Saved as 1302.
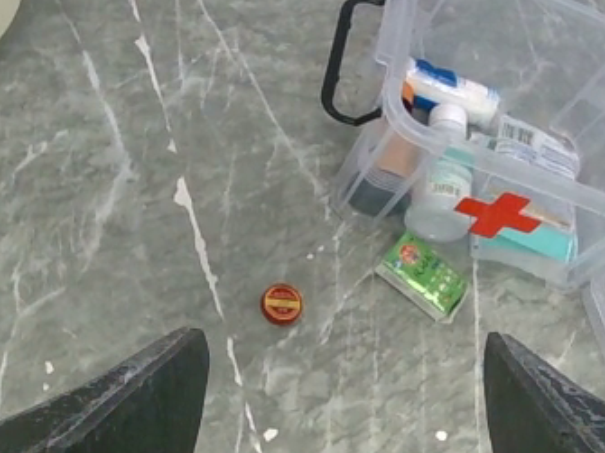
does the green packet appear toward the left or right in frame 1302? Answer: Right.
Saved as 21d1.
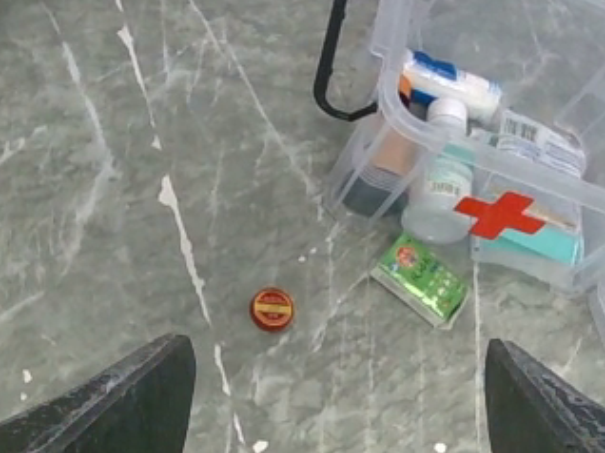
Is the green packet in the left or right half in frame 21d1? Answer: Right.
